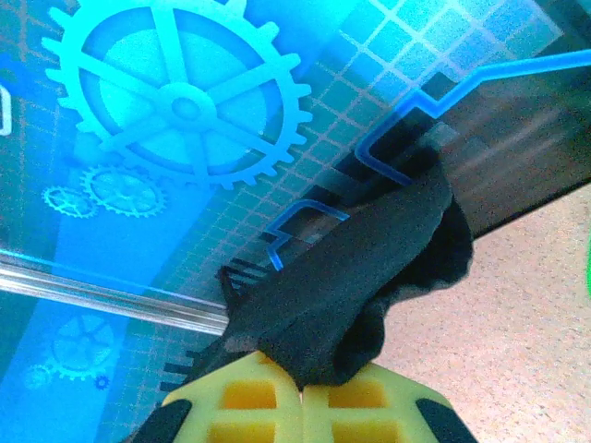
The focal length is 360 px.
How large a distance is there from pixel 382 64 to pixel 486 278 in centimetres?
37.8

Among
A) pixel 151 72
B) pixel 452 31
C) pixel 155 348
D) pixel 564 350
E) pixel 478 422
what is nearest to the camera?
pixel 452 31

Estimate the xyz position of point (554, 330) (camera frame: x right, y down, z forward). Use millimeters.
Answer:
(328, 135, 455)

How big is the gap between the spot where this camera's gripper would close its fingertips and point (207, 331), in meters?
0.917

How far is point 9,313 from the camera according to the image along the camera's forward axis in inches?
28.97

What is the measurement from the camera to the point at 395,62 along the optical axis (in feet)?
1.165

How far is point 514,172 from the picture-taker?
0.472 meters

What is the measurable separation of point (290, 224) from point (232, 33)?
319 mm

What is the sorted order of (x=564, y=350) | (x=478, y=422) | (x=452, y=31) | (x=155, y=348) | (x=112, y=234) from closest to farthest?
(x=452, y=31) → (x=564, y=350) → (x=478, y=422) → (x=112, y=234) → (x=155, y=348)

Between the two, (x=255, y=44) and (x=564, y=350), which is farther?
(x=564, y=350)

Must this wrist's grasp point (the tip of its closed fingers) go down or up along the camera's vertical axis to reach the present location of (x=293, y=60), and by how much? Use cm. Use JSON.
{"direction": "up", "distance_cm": 19.9}

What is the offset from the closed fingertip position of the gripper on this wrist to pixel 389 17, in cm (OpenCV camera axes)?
(8.1, -22.0, 22.8)

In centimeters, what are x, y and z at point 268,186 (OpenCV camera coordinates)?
(-4.1, -5.5, 52.1)

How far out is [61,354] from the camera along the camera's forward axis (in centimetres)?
75.4

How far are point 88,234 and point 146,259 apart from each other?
116 millimetres

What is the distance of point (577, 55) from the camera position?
1.123 feet

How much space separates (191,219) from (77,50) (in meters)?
0.295

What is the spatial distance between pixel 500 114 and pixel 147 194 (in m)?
0.480

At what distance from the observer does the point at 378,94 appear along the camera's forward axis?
1.270 ft

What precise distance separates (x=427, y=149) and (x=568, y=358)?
305 millimetres

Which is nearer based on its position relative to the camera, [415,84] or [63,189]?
[415,84]

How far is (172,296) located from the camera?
86.7cm

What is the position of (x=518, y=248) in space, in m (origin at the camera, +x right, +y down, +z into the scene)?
(0.327, 0.035, 0.529)

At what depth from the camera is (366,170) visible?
484 millimetres

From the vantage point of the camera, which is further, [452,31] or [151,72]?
[151,72]

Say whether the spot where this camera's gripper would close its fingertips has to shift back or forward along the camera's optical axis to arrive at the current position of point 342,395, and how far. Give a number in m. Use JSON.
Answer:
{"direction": "back", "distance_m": 0.022}

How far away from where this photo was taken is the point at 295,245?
2.138 feet
